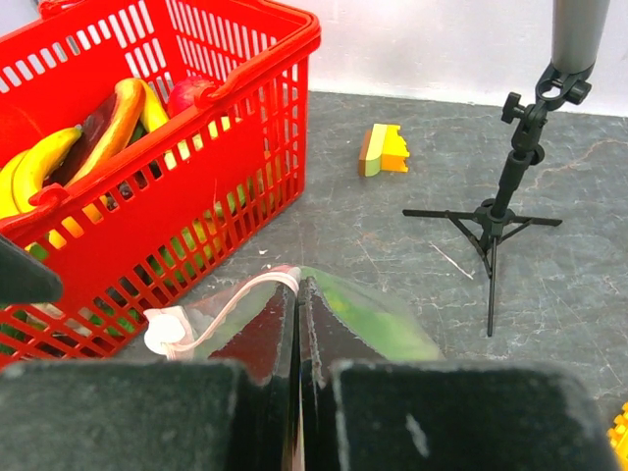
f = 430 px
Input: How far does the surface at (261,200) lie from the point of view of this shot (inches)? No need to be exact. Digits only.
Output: 20
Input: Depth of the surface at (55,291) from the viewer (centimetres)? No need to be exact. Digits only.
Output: 21
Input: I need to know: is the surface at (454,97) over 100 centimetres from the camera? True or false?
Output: False
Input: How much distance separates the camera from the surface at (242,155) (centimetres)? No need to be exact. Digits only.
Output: 44
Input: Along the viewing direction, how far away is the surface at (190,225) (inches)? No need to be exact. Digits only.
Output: 17
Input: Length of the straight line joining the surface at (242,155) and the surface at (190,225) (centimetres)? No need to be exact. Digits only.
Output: 9
